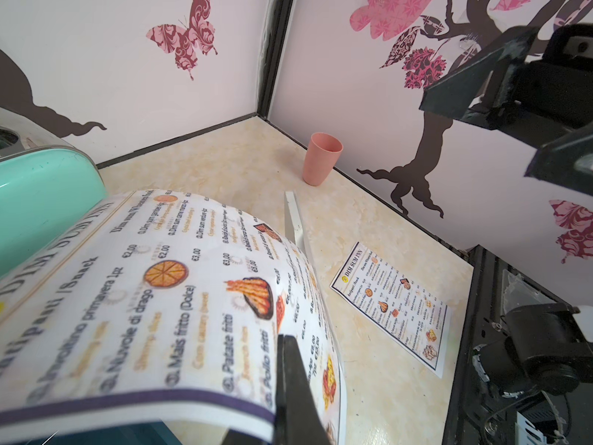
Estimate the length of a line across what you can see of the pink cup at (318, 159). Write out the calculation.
Real span ≈ 6.9 cm
Endpoints: (306, 153), (333, 166)
Span in pixels = √((333 − 306)² + (166 − 153)²) = 30 px
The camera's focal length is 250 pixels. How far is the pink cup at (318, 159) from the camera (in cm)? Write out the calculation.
Depth = focal length × real span / span in pixels = 250 × 6.9 / 30 = 57.5 cm
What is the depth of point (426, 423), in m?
0.346
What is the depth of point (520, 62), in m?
0.179
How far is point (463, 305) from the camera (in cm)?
49.9
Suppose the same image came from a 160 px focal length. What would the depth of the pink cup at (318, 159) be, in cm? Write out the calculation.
Depth = focal length × real span / span in pixels = 160 × 6.9 / 30 = 36.8 cm
